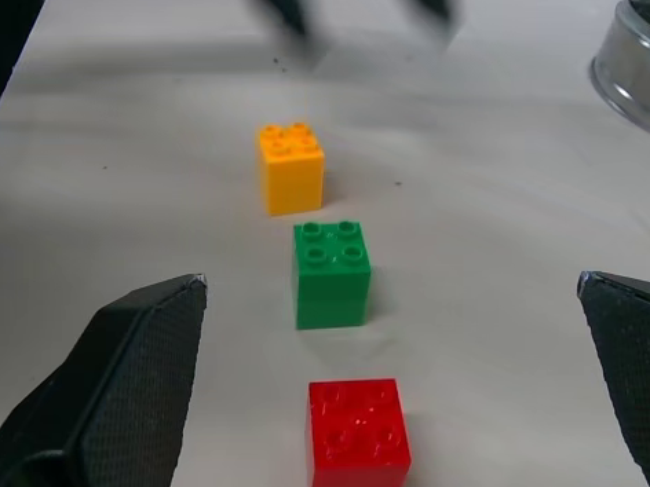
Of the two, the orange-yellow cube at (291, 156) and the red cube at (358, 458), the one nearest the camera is the red cube.
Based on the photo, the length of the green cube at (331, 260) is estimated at forty-five millimetres.
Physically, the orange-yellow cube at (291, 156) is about forty-seven millimetres in length.
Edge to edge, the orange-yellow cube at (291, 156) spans thirty-three millimetres.
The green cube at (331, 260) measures thirty-two millimetres across.
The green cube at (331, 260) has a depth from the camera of two hundred thirty millimetres.
